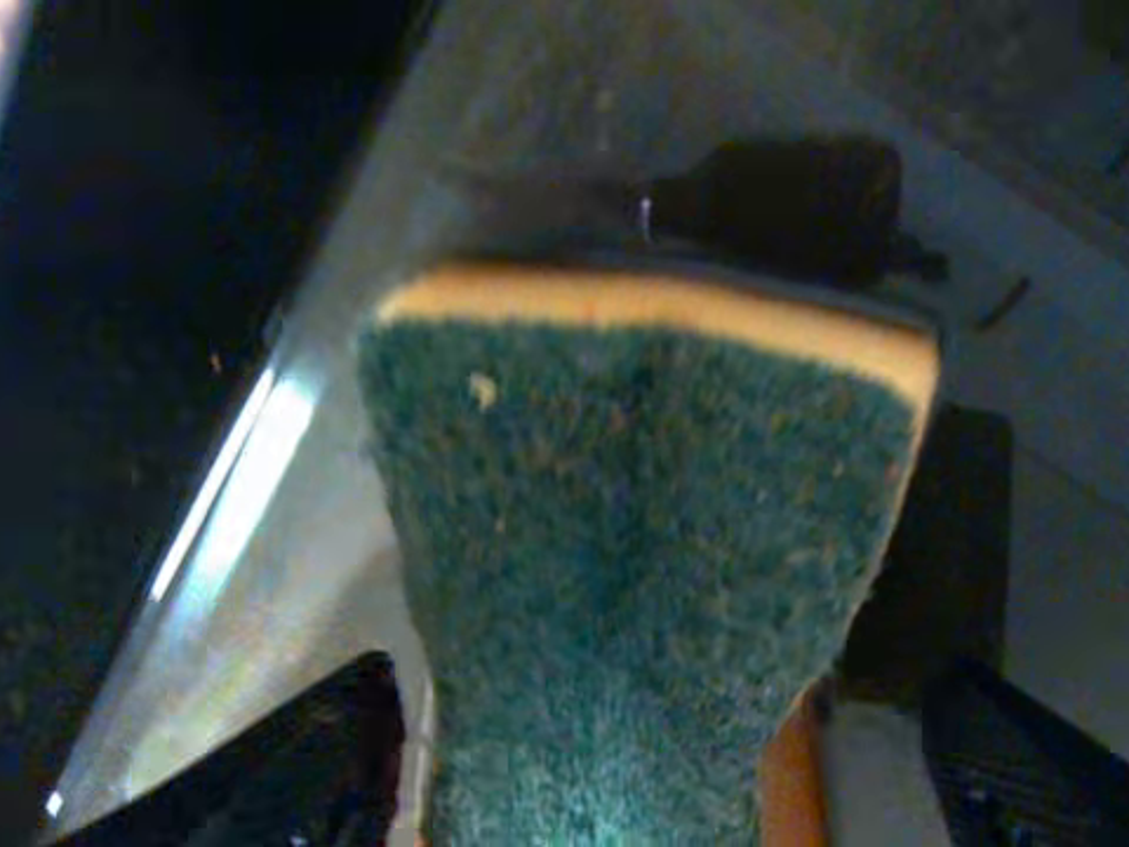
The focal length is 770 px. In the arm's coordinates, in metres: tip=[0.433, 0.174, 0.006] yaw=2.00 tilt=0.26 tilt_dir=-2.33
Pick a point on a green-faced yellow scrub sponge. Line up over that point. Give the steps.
Green-faced yellow scrub sponge: pixel (638, 565)
Going straight down, the gripper lands at: (656, 695)
Offset right in the image ≈ 0.000 m
Offset up in the image ≈ 0.025 m
Image right, in the arm's axes = (cos(yaw), sin(yaw)) = (cos(2.00), sin(2.00)) = (-0.416, 0.909)
Image up, in the arm's axes = (-sin(yaw), cos(yaw)) = (-0.909, -0.416)
Move = offset right × image right + offset up × image up = 0.000 × (-0.416, 0.909) + 0.025 × (-0.909, -0.416) = (-0.023, -0.010) m
Target = tip + move = (0.433, 0.174) + (-0.023, -0.010) = (0.410, 0.164) m
Distance to move = √((-0.023)² + (-0.010)²) = 0.025 m
Already lined up (within 0.02 m)? 0.025 ≥ 0.02, so no
